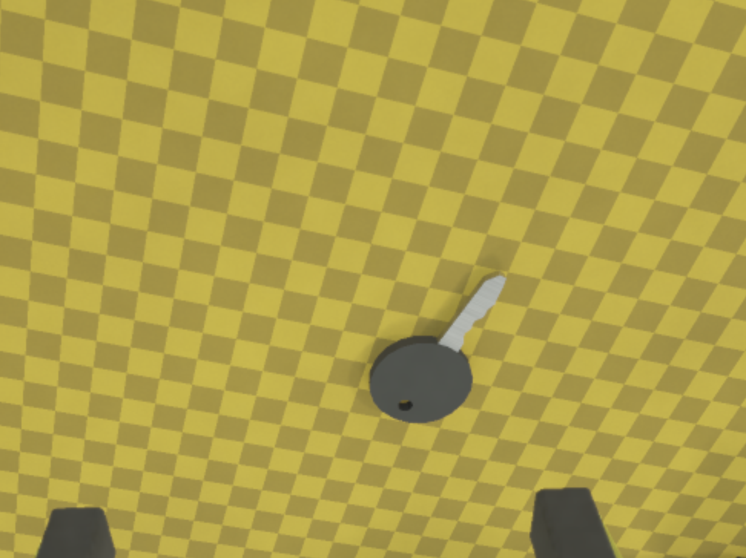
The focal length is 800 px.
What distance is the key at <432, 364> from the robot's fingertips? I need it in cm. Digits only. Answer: 9.1
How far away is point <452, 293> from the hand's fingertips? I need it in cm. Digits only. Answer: 9.1
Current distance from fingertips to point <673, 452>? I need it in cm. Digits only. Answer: 14.9
